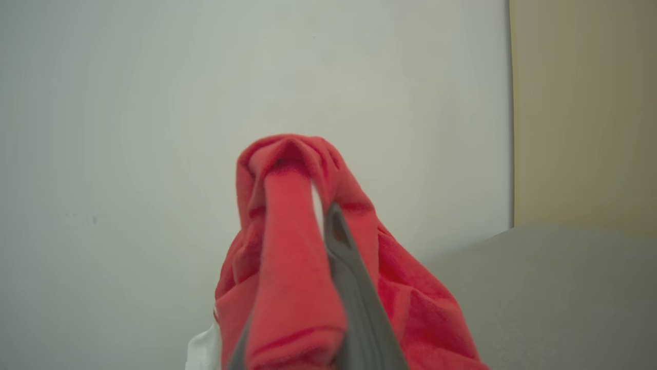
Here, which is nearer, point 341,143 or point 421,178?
point 341,143

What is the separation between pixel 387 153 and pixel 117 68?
1.925 ft

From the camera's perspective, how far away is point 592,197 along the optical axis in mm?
671

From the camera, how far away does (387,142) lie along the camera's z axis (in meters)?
0.681

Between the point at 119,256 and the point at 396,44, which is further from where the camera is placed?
the point at 396,44

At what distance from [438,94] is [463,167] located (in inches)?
10.01

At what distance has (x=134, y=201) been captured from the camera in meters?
0.436

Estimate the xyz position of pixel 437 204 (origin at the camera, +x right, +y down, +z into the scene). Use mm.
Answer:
(346, -1, 799)

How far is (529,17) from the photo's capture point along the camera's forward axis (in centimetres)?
70.1

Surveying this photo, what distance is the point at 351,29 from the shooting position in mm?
594

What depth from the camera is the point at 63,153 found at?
0.381 m

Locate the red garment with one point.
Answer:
[287,257]

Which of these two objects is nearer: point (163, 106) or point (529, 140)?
point (163, 106)

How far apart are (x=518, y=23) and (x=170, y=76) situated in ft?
3.155

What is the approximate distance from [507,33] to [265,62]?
32.63 inches

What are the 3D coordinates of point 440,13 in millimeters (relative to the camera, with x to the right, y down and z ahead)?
(321, -550, 708)

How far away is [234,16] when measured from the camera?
0.474 meters

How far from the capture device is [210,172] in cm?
49.1
